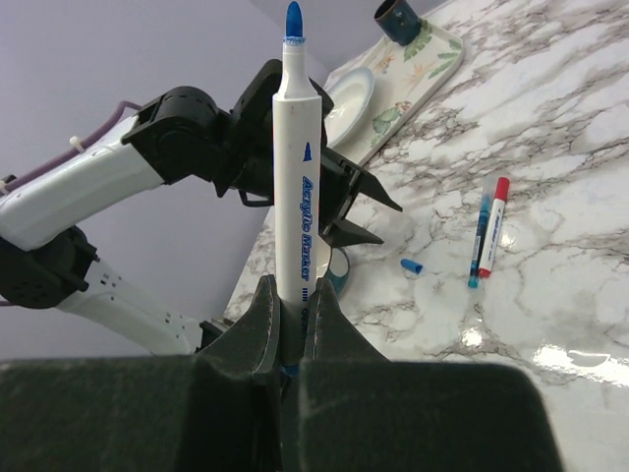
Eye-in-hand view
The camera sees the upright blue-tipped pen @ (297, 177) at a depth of 10 cm.
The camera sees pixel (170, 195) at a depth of 86 cm.
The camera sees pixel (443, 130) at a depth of 58 cm.
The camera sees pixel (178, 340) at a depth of 55 cm.
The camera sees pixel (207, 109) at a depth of 35 cm.
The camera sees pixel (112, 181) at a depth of 36 cm.
